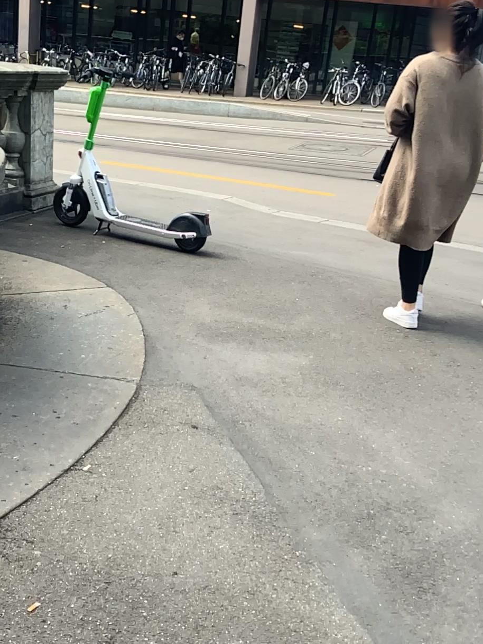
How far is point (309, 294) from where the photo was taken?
5009mm

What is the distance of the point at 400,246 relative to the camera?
4.51m

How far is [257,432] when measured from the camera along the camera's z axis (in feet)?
10.7

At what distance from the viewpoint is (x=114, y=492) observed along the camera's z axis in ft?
8.95

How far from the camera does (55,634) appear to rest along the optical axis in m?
2.07

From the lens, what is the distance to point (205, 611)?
2223 mm

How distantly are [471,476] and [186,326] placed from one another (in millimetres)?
1706

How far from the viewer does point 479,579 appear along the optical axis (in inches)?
98.1

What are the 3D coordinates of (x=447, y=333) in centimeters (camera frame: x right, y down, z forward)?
(110, 6, 458)

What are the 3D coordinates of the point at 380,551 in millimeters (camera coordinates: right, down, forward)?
(415, 688, 2579)

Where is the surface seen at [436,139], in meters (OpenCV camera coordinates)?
(0.98, -0.92, 4.29)

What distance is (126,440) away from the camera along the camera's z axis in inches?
121

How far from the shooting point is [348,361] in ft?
13.3

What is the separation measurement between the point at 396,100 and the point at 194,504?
2.50 metres

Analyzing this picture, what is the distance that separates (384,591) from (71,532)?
0.91m
